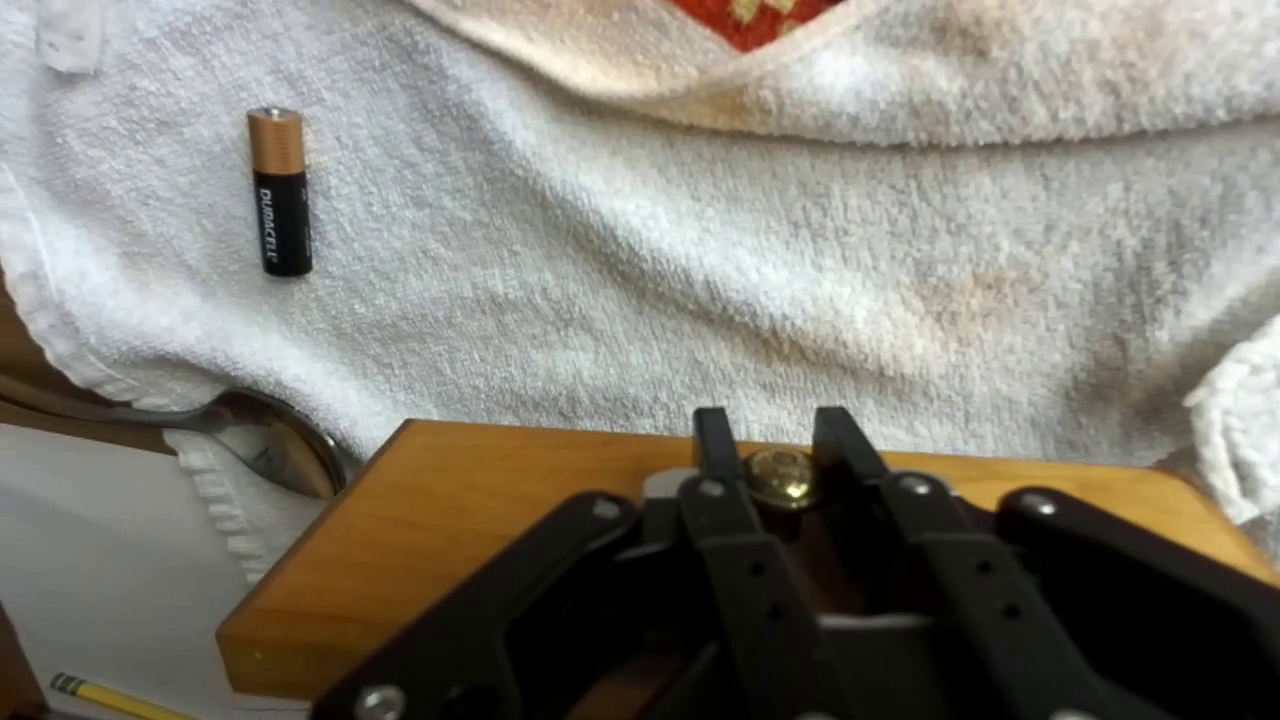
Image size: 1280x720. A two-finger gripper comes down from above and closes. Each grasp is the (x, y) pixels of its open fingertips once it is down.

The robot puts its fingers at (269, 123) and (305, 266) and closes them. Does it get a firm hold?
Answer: No

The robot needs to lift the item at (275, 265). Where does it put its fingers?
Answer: [[234, 181], [341, 205]]

